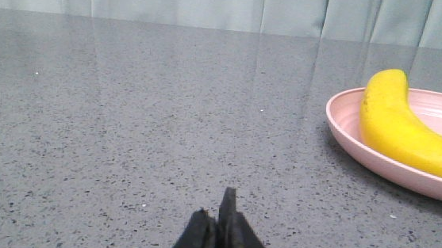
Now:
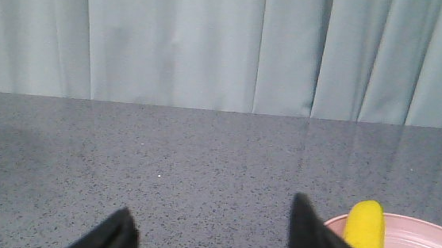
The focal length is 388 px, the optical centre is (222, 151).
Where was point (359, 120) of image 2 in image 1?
[372, 40]
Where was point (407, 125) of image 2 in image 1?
[421, 47]
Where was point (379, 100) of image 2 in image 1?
[393, 19]
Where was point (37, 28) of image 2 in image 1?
out of view
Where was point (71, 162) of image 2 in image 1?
[72, 54]
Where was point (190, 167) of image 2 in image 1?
[197, 64]
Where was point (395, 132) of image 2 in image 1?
[409, 51]
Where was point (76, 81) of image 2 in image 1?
out of view
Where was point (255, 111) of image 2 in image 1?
[263, 31]
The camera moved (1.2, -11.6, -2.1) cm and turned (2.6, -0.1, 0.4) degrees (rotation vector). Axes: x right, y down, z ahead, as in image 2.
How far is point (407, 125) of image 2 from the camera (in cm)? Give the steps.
Match in image 1: (421, 47)
Lens distortion: small
Without the rotation = (421, 47) rotated by (-2.6, 0.1, -0.4) degrees = (419, 64)
Disparity in y = 64 - 125 = -61 px
Pixels from centre = 64 - 151 = -87 px
Depth = (focal length × move down - pixels from centre × move ahead) / disparity = (388 × (-11.6) - (-87) × (-2.1)) / (-61) = (-4500.8 - 182.7) / (-61) = -4683.5 / (-61) = 76.8 cm
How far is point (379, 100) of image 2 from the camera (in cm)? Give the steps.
Match in image 1: (393, 19)
Lens distortion: small
Without the rotation = (393, 19) rotated by (-2.6, 0.1, -0.4) degrees = (391, 37)
Disparity in y = 37 - 100 = -63 px
Pixels from centre = 37 - 151 = -114 px
Depth = (focal length × move down - pixels from centre × move ahead) / disparity = (388 × (-11.6) - (-114) × (-2.1)) / (-63) = (-4500.8 - 239.4) / (-63) = -4740.2 / (-63) = 75.2 cm
